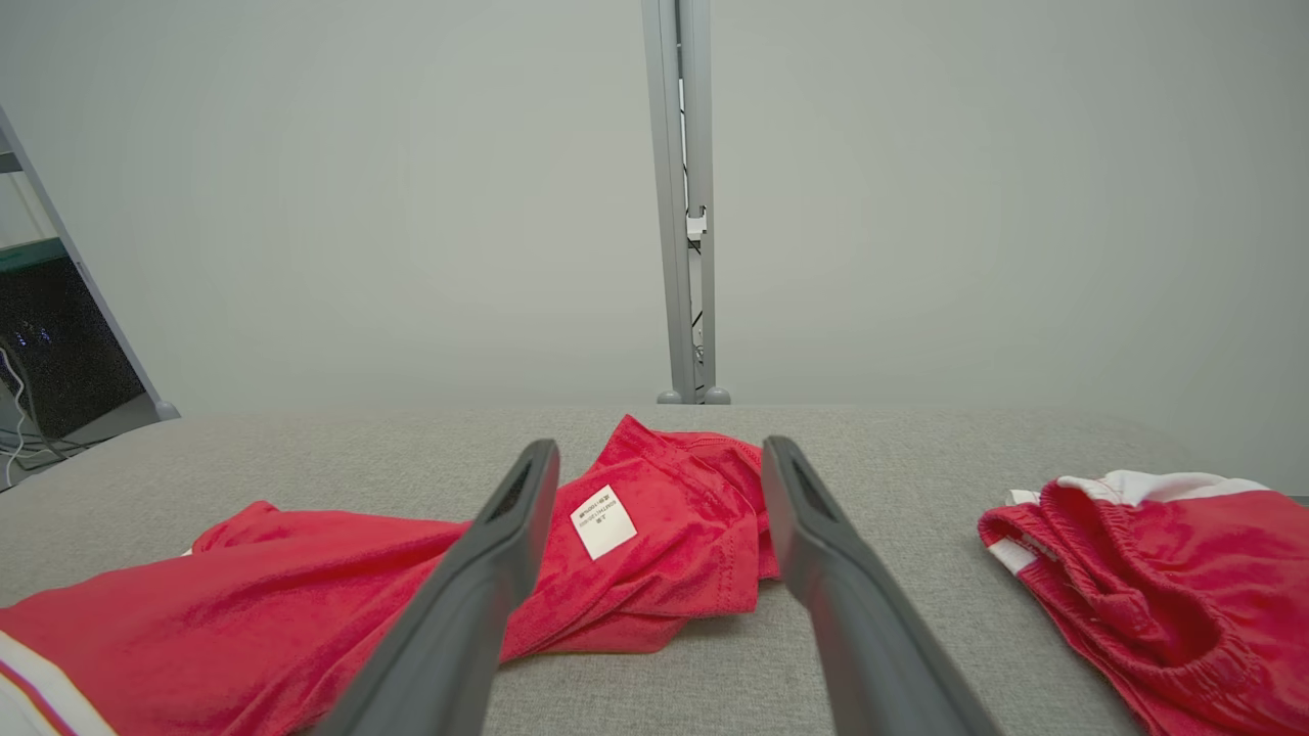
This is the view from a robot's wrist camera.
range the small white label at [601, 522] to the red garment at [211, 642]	18 centimeters
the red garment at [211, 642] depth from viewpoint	21 centimeters
